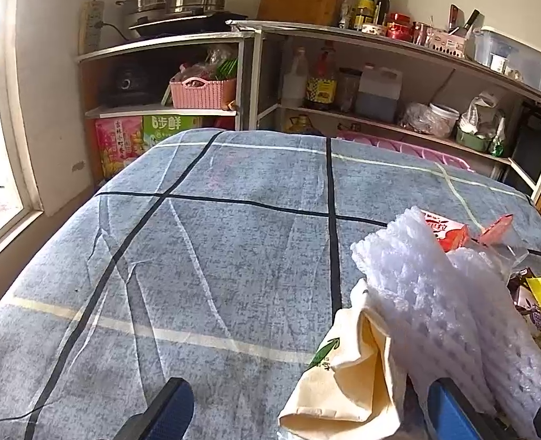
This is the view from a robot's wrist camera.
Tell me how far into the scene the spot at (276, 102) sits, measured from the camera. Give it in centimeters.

Approximately 124.7 cm.

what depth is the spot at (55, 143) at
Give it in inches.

The spot at (55, 143) sits about 41.5 in away.

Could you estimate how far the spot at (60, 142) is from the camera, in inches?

About 42.5 in.

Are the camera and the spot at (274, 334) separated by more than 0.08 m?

yes

